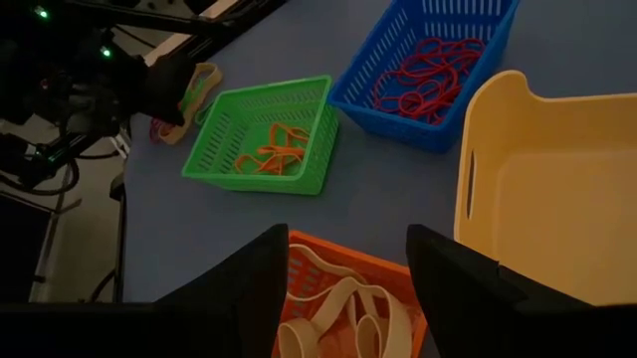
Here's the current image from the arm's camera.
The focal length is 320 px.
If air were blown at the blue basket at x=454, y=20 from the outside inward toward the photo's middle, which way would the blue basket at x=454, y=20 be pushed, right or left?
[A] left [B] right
[A]
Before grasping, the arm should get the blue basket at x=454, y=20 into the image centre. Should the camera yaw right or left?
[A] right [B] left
[A]
